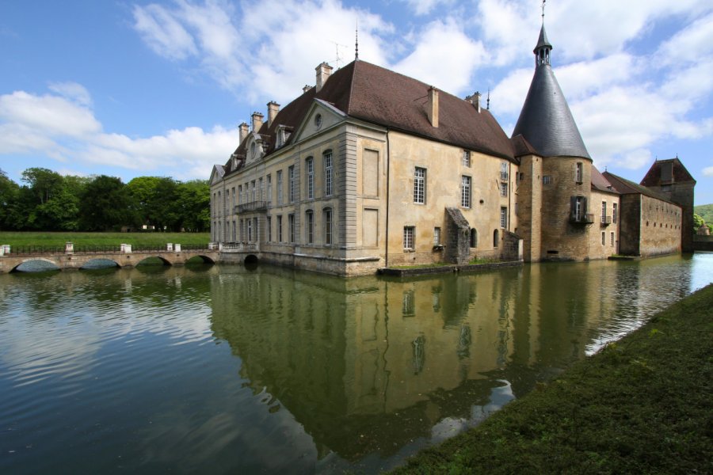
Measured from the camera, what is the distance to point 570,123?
2959 centimetres

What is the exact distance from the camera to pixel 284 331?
29.3 ft

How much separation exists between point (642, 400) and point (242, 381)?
5.52 metres

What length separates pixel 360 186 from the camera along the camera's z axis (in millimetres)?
19344

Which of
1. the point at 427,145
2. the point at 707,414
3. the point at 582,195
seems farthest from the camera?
the point at 582,195

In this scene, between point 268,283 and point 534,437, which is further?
point 268,283

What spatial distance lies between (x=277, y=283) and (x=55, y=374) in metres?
11.0

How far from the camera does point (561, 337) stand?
8.13 m

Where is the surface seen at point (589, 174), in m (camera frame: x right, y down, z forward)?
(18.61, -5.02, 28.95)

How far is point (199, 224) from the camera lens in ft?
217

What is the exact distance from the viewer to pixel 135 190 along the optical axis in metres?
68.4

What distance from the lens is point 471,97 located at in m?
31.3

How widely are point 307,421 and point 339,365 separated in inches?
76.9

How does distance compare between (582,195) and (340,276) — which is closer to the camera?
(340,276)

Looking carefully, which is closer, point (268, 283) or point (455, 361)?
point (455, 361)

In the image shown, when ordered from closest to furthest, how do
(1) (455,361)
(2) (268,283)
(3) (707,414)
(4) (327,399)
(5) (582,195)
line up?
(3) (707,414) → (4) (327,399) → (1) (455,361) → (2) (268,283) → (5) (582,195)

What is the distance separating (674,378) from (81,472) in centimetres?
675

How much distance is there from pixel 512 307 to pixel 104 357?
10.8 meters

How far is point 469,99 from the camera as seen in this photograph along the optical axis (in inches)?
1240

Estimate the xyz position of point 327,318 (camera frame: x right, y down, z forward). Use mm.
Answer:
(-816, 2291, 10242)

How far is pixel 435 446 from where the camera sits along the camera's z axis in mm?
3795

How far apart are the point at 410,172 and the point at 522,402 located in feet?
58.4

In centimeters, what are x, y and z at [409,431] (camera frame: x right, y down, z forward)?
(64, 237, 444)
